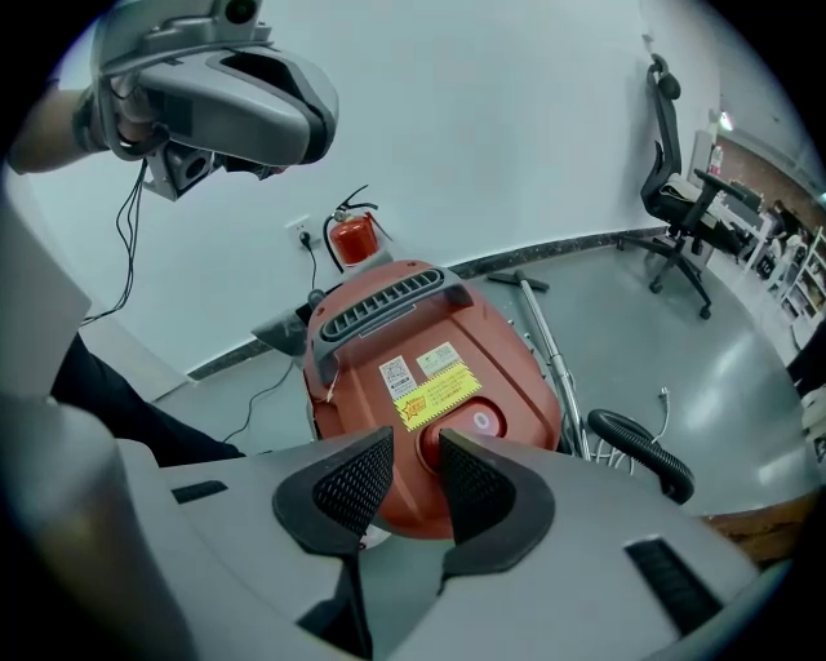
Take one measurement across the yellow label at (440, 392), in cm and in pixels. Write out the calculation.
Real size ≈ 5.8 cm
Edge pixels: (401, 417), (471, 374)
Size in the image = sqrt((471 - 401)^2 + (417 - 374)^2) = 82 px
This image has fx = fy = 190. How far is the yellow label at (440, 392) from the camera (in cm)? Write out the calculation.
Depth = focal length * real size / size in the image = 190 * 5.8 / 82 = 13.4 cm
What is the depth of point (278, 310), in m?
0.70
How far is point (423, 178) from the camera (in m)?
0.51
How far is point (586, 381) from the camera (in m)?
0.47
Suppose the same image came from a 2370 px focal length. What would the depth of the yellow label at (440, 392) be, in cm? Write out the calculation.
Depth = focal length * real size / size in the image = 2370 * 5.8 / 82 = 167.6 cm
